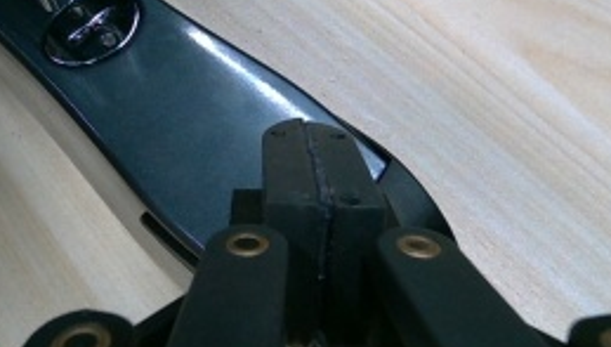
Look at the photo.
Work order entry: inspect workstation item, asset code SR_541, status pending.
From this vantage point, how far off is the spot at pixel (414, 15)?
6.2 inches
please estimate depth for the spot at pixel (388, 319)
2.9 inches
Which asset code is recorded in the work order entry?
SR_541
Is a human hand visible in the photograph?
No, none is visible.
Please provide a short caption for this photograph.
A black gripper is positioned over a glossy dark object on a light wood-grain surface.
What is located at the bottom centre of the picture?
A black robotic gripper
Which of the small oval metal plate seen at (90, 31) or the spot at pixel (312, 12) is the shorter distance from the camera?
The small oval metal plate seen at (90, 31)
